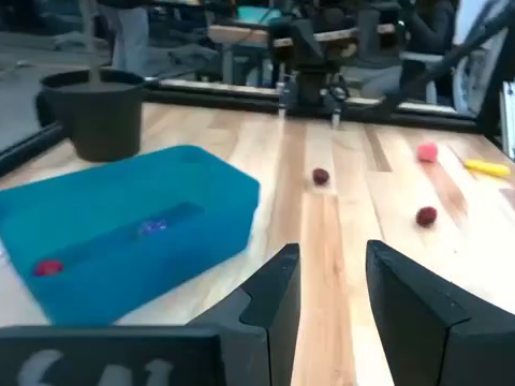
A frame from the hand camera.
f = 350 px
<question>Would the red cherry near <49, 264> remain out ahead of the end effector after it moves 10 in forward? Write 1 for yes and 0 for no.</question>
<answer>0</answer>
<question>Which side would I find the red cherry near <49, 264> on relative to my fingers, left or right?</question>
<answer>Left</answer>
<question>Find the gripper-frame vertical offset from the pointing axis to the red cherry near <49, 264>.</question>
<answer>Down: 3.7 in</answer>
